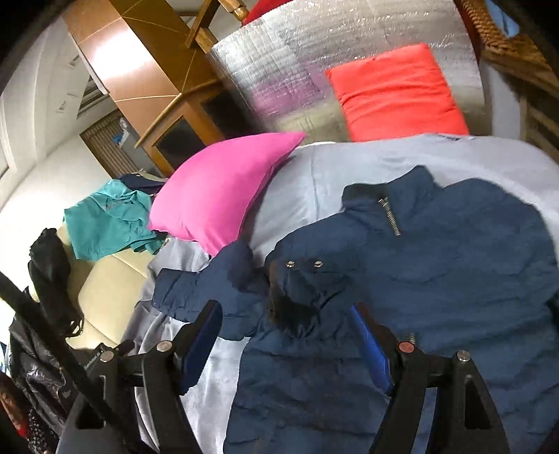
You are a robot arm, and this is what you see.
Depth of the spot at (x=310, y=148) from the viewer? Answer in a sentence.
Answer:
The camera is 543 mm from the spot at (x=310, y=148).
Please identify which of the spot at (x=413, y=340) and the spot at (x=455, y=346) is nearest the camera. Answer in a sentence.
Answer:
That would be the spot at (x=455, y=346).
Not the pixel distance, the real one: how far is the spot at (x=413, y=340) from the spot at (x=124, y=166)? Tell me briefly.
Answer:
Looks like 4757 mm.
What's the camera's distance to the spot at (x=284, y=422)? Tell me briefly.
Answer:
About 190 mm from the camera.
